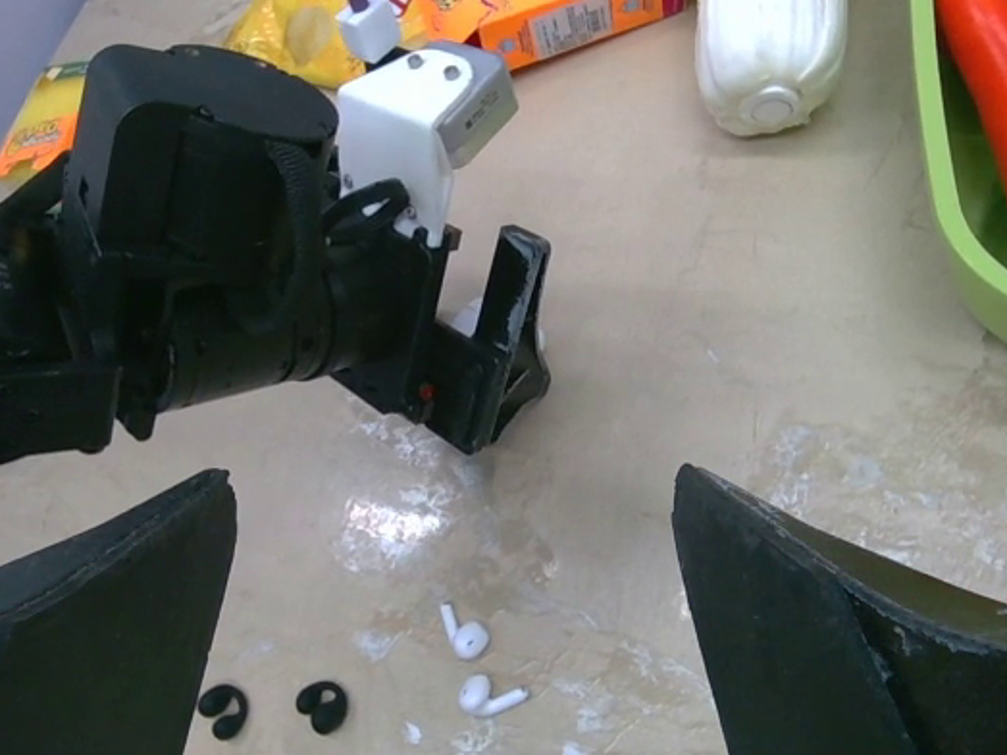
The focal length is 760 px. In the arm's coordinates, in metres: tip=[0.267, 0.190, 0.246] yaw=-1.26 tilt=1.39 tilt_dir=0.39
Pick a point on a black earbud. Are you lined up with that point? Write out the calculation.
Black earbud: at (320, 700)
Where the gripper would land if it went straight down: (642, 663)
Gap right in the image: about -0.161 m
Gap up in the image: about -0.009 m
Image right, in the arm's axes = (cos(yaw), sin(yaw)) = (cos(-1.26), sin(-1.26)) = (0.306, -0.952)
Image up, in the arm's axes = (-sin(yaw), cos(yaw)) = (0.952, 0.306)
Move = gap right * image right + gap up * image up = -0.161 * (0.306, -0.952) + (-0.009) * (0.952, 0.306) = (-0.058, 0.151) m
New position = tip + move = (0.267, 0.190) + (-0.058, 0.151) = (0.209, 0.341) m
Distance to move = sqrt((-0.058)^2 + 0.151^2) = 0.162 m
Lined up (within 0.02 m)? 0.162 >= 0.02, so no
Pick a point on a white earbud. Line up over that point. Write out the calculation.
White earbud: at (474, 694)
Where the gripper would land if it went straight down: (642, 663)
Gap right in the image: about -0.077 m
Gap up in the image: about -0.010 m
Image right, in the arm's axes = (cos(yaw), sin(yaw)) = (cos(-1.26), sin(-1.26)) = (0.306, -0.952)
Image up, in the arm's axes = (-sin(yaw), cos(yaw)) = (0.952, 0.306)
Move = gap right * image right + gap up * image up = -0.077 * (0.306, -0.952) + (-0.010) * (0.952, 0.306) = (-0.033, 0.070) m
New position = tip + move = (0.267, 0.190) + (-0.033, 0.070) = (0.234, 0.260) m
Distance to move = sqrt((-0.033)^2 + 0.070^2) = 0.077 m
Lined up before the move (within 0.02 m)? 0.077 >= 0.02, so no
